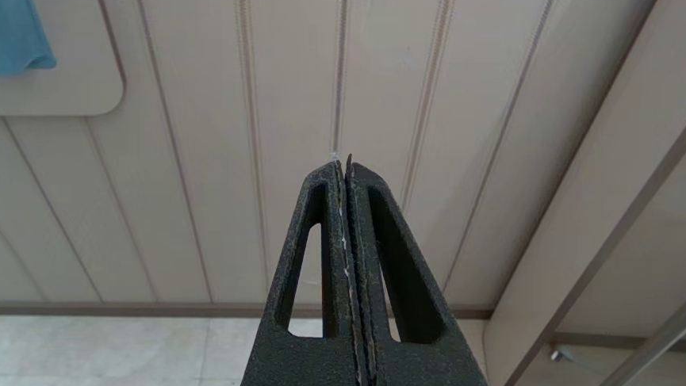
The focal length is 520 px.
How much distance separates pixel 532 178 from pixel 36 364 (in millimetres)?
986

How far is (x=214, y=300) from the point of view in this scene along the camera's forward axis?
3.444 ft

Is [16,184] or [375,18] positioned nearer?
[375,18]

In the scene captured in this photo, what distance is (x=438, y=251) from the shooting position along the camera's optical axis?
0.949m

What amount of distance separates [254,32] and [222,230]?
38.7cm

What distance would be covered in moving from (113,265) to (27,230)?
163 mm

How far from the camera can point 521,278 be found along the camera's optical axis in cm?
94.5

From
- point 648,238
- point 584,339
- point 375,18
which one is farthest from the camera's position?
point 584,339

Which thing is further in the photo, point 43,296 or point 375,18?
point 43,296

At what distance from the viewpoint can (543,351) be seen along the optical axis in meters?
1.105

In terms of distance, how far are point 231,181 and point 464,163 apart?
1.165ft

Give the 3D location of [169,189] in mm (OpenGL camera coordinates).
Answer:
(-278, 6, -802)

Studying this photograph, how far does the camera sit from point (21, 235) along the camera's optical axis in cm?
86.9

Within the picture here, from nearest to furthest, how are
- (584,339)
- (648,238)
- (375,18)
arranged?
1. (375,18)
2. (648,238)
3. (584,339)

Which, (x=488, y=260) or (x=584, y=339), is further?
(x=584, y=339)

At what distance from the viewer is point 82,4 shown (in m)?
0.557

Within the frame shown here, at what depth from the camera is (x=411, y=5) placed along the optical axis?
0.604 m

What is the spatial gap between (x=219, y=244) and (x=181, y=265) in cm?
10.6

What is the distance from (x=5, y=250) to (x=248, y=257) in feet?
1.471

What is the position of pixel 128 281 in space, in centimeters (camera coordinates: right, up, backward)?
(-42.5, -17.6, -98.8)

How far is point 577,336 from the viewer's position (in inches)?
43.21

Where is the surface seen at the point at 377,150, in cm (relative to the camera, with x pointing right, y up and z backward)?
(4.8, 6.1, -76.7)

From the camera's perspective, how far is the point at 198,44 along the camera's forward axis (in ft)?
2.044
